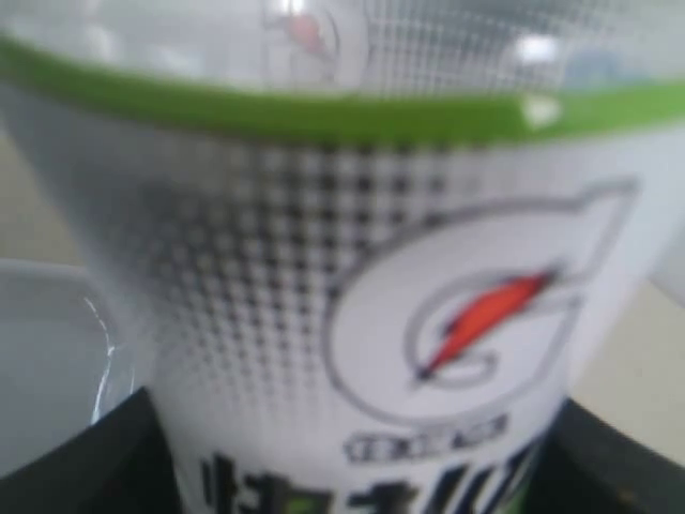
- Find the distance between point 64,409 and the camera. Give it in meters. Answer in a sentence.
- The estimated depth of point 64,409 from the camera is 0.161 meters.
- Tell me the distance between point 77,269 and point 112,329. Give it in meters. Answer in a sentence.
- The estimated distance from point 112,329 to point 77,269 is 0.032 meters.
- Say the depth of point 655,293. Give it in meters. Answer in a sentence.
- Point 655,293 sits 0.324 meters from the camera.
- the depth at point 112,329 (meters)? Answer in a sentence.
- The distance between the lens and point 112,329 is 0.184 meters.
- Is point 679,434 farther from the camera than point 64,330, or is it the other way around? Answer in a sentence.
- Between point 679,434 and point 64,330, the greater distance from the camera belongs to point 679,434.
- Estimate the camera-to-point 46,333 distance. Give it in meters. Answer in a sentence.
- The depth of point 46,333 is 0.178 meters.
